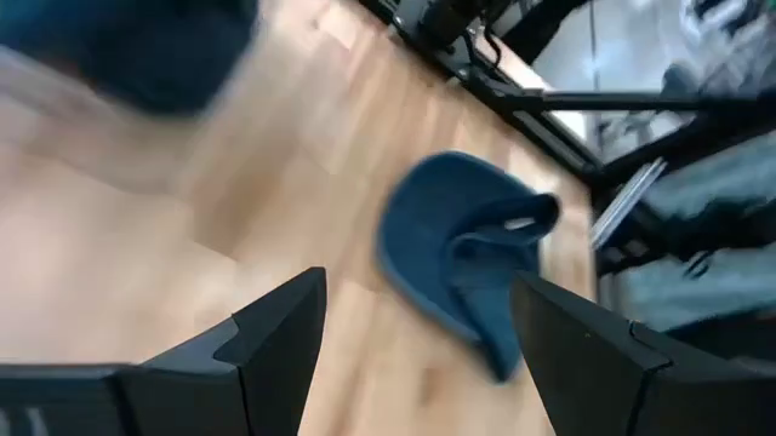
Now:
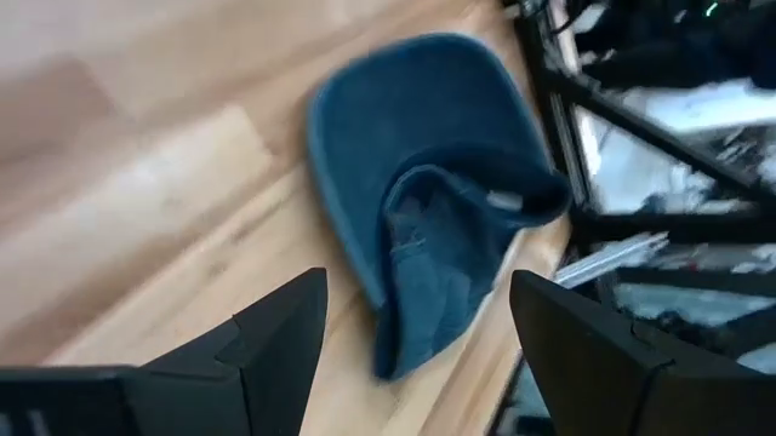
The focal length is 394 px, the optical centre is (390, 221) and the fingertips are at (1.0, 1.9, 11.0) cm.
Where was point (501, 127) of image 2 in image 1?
[490, 189]
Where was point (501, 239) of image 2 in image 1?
[529, 249]
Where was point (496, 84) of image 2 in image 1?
[476, 169]
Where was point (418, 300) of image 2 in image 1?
[501, 325]
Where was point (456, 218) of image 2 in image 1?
[495, 250]
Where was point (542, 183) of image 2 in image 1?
[537, 203]
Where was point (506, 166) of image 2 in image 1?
[507, 208]
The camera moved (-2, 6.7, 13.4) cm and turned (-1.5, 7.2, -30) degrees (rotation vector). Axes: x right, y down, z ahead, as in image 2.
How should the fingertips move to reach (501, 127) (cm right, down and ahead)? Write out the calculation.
In image 1: (490, 189)
Lens distortion: small
Without the rotation = (490, 189) rotated by (1.5, -7.2, 30) degrees = (446, 221)
Disparity in y = 221 - 127 = 94 px
Pixels from centre = 221 - 221 = 0 px
Depth = (focal length · move down - pixels from centre · move ahead) / disparity = (394 · 6.7 - 0 · 13.4) / 94 = (2639.8 - 0) / 94 = 2639.8 / 94 = 28.1 cm
Right of the camera = (x - centre x) · depth / focal length = (501 - 390) · 28.1 / 394 = 7.9 cm
Down from the camera = (y - centre y) · depth / focal length = (127 - 221) · 28.1 / 394 = -6.7 cm
From the fingertips = (right, down, depth) - fingertips = (7.9, -6.7, 28.1) - (1.0, 1.9, 11.0) = (6.9, -8.6, 17.1) cm
Between the fingers? no
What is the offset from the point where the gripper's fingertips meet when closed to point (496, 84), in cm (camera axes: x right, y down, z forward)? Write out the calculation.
In image 1: (476, 169)
Lens distortion: small
Without the rotation = (476, 169) rotated by (1.5, -7.2, 30) degrees = (444, 197)
Disparity in y = 197 - 84 = 113 px
Pixels from centre = 197 - 221 = -24 px
Depth = (focal length · move down - pixels from centre · move ahead) / disparity = (394 · 6.7 - (-24) · 13.4) / 113 = (2639.8 - (-321.6)) / 113 = 2961.4 / 113 = 26.2 cm
Right of the camera = (x - centre x) · depth / focal length = (496 - 390) · 26.2 / 394 = 7.0 cm
Down from the camera = (y - centre y) · depth / focal length = (84 - 221) · 26.2 / 394 = -9.1 cm
From the fingertips = (right, down, depth) - fingertips = (7.0, -9.1, 26.2) - (1.0, 1.9, 11.0) = (6.0, -11.0, 15.2) cm
Between the fingers? no
